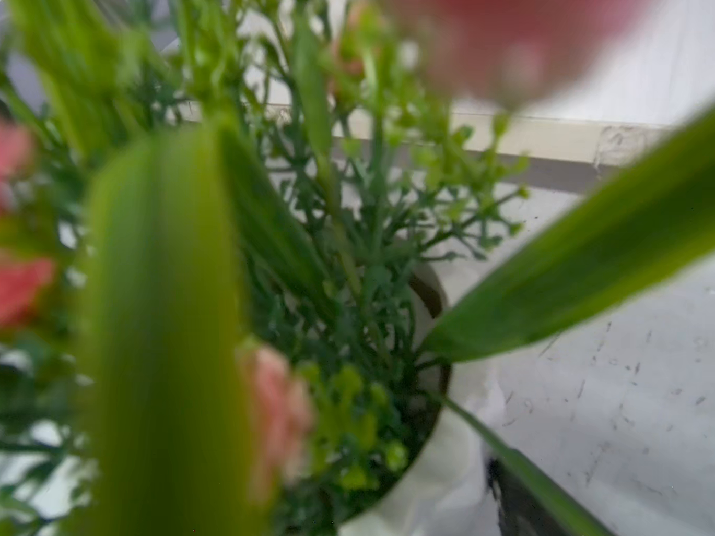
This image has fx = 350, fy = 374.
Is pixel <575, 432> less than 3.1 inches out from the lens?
no
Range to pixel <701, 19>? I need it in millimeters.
141 millimeters
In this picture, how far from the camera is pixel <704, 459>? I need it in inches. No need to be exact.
5 inches
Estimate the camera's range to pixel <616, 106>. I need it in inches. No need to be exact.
5 inches
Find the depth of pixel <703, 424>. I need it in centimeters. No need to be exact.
12 centimeters
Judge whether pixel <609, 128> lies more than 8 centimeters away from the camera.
yes
